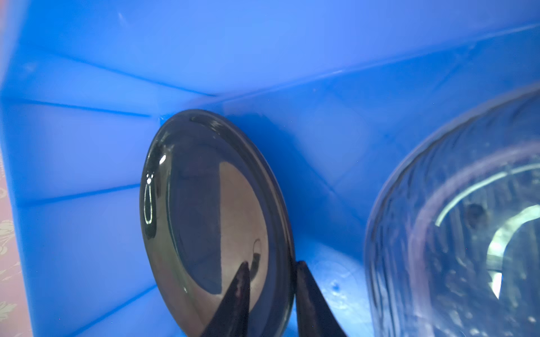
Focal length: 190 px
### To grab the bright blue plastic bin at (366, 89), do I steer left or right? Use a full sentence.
The side of the gripper that the bright blue plastic bin at (366, 89) is on is the right.

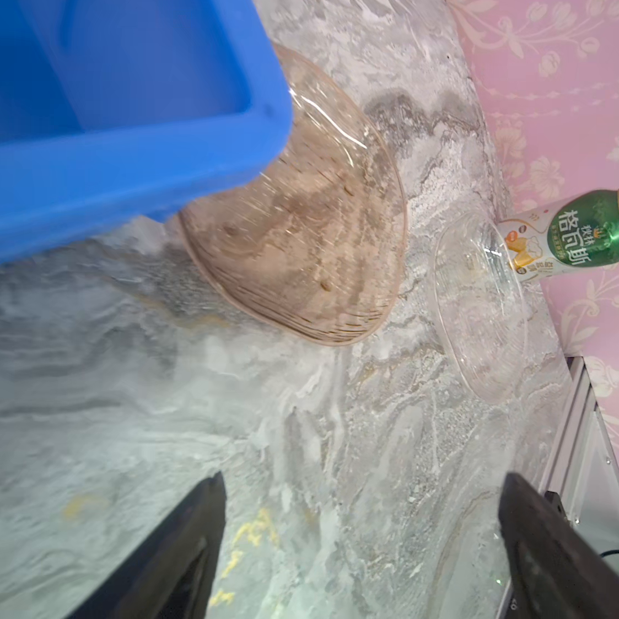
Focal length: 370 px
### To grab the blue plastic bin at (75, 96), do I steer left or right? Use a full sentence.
The side of the gripper that the blue plastic bin at (75, 96) is on is the left.

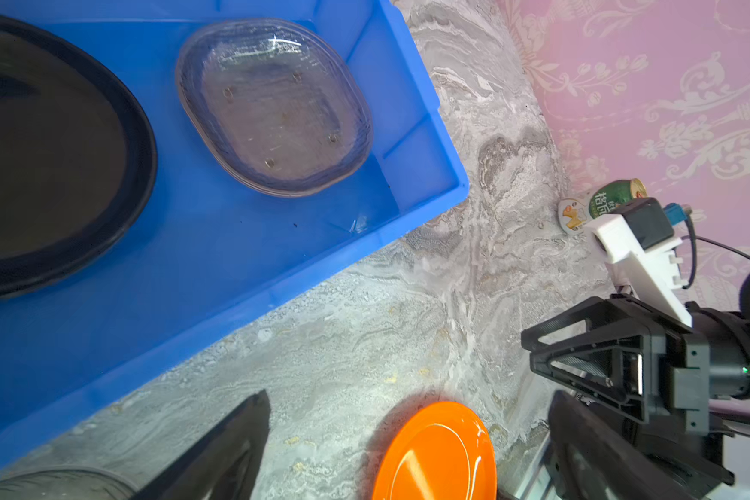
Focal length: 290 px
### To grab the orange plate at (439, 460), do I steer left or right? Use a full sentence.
The side of the gripper that the orange plate at (439, 460) is on is the right.

